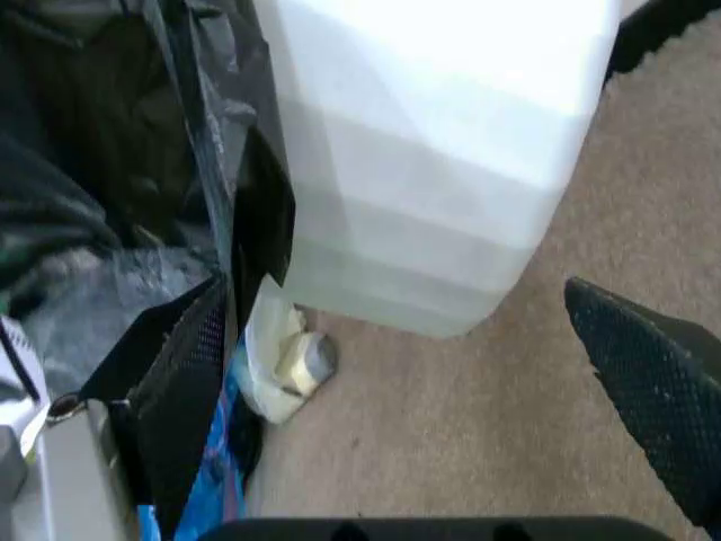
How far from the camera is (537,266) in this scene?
1.468 ft

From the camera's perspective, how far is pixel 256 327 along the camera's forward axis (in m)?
0.730
